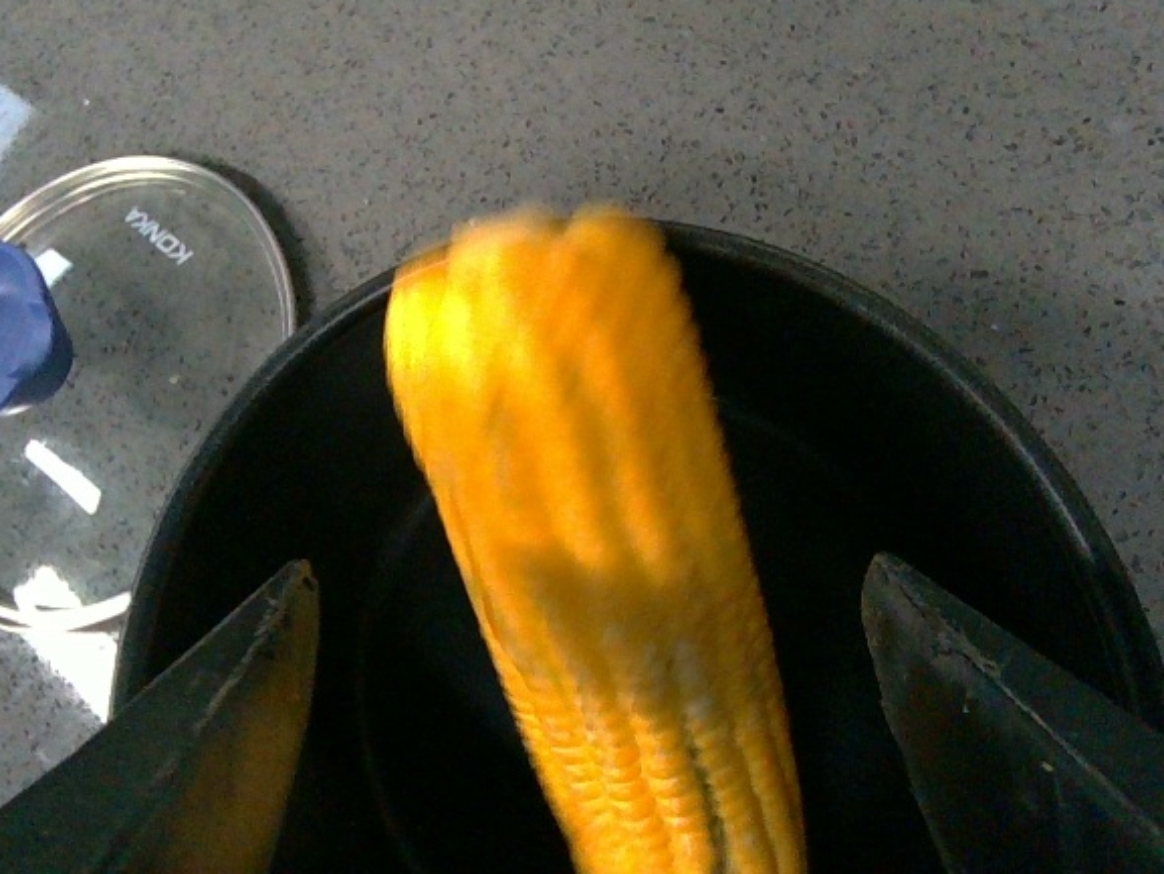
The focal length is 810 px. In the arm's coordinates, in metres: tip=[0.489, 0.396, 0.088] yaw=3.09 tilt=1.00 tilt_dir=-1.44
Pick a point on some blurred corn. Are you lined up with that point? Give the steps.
Blurred corn: pixel (602, 590)
Spot straight below the gripper: (616, 620)
Offset right in the picture ≈ -0.002 m
Offset up in the picture ≈ 0.004 m
Picture right, in the arm's axes = (cos(yaw), sin(yaw)) = (cos(3.09), sin(3.09)) = (-0.999, 0.052)
Picture up, in the arm's axes = (-sin(yaw), cos(yaw)) = (-0.052, -0.999)
Move = offset right × picture right + offset up × picture up = -0.002 × (-0.999, 0.052) + 0.004 × (-0.052, -0.999) = (0.002, -0.004) m
Goal = tip + move = (0.489, 0.396) + (0.002, -0.004) = (0.491, 0.392) m
Length of the move = √(0.002² + (-0.004)²) = 0.004 m
Lined up (within 0.02 m)? 0.004 < 0.02, so yes
